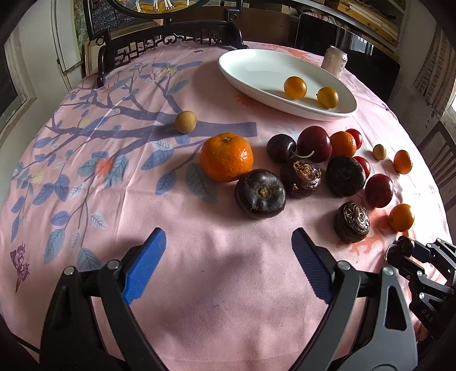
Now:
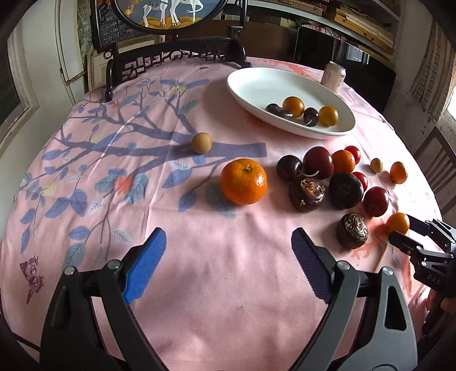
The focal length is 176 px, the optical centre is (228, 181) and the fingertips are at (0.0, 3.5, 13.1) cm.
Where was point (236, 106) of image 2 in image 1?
[228, 85]
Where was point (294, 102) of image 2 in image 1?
[290, 80]
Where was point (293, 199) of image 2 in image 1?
[285, 183]
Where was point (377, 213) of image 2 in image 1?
[380, 203]
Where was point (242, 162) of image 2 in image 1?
[224, 135]
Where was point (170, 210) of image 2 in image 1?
[146, 193]
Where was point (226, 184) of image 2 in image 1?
[206, 159]
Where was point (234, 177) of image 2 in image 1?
[213, 148]
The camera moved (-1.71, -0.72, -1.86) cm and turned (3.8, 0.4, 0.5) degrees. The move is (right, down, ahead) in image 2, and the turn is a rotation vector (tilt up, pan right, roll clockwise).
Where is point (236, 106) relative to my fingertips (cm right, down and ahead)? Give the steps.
In image 1: (228, 85)
Lens distortion: too large to triangulate
Depth by eye ≈ 27.1 cm
Right of the camera ≈ 1.4 cm
Down from the camera ≈ -12.3 cm
From the fingertips = (right, down, depth) - fingertips = (1.4, -12.3, 27.1) - (0.0, 3.5, 13.1) = (1.4, -15.8, 14.0) cm
Between the fingers? no
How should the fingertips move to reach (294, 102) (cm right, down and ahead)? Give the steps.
In image 1: (290, 80)
Lens distortion: too large to triangulate
Depth by eye ≈ 24.2 cm
Right of the camera ≈ 10.5 cm
Down from the camera ≈ -12.4 cm
From the fingertips = (right, down, depth) - fingertips = (10.5, -12.4, 24.2) - (0.0, 3.5, 13.1) = (10.5, -15.9, 11.1) cm
Between the fingers? no
